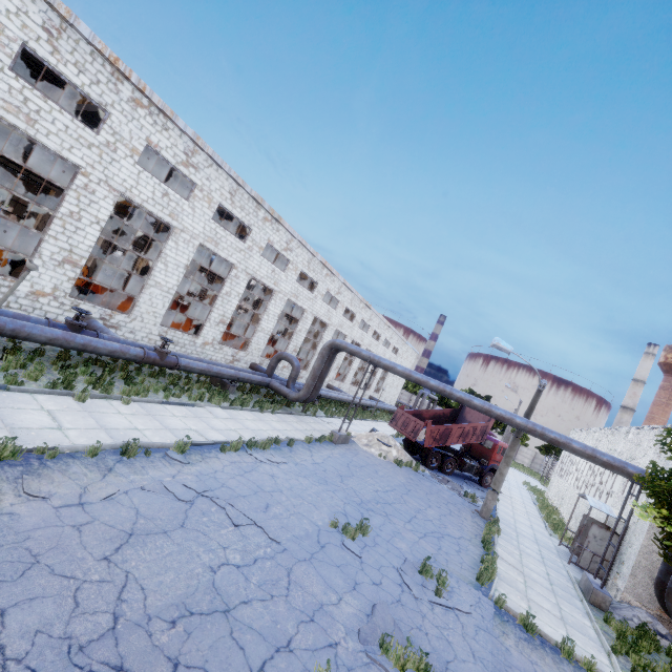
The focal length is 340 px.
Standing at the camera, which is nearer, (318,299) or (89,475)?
(89,475)

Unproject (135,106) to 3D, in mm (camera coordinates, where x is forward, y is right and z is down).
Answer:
(14273, -8497, -9746)

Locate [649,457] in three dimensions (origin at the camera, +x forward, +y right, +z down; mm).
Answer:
(16406, 15304, 5922)

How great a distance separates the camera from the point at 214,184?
18.4 meters

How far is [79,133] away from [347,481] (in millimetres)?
17239

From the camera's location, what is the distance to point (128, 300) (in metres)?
19.8

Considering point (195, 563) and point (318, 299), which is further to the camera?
point (318, 299)

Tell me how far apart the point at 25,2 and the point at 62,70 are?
1.76 metres

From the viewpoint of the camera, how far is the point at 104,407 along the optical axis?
1019cm

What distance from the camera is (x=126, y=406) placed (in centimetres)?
1097

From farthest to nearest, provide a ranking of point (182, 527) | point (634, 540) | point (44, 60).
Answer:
point (634, 540)
point (44, 60)
point (182, 527)

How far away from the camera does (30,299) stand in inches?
538

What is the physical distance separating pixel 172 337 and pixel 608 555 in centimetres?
2477

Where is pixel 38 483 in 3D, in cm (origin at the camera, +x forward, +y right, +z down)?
(601, -533, 264)

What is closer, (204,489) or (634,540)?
(204,489)

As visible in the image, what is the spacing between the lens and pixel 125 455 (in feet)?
26.7

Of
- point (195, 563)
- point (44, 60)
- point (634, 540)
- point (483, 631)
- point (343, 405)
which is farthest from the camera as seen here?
point (343, 405)

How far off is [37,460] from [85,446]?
980 millimetres

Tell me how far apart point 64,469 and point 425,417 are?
2282 centimetres

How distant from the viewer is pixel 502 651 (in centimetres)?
741

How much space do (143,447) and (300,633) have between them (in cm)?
601

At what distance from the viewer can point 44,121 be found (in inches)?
480

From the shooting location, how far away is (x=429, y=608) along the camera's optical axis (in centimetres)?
775
